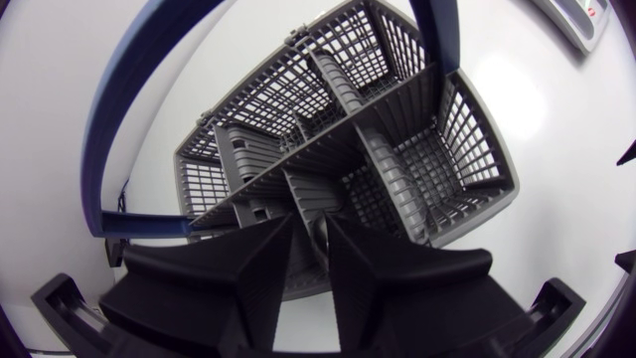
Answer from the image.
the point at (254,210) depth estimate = 16.5 centimeters
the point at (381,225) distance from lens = 20.2 centimeters
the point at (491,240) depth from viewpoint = 14.9 centimeters
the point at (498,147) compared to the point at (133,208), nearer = the point at (498,147)
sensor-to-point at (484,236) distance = 15.3 centimeters
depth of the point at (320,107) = 21.2 centimeters
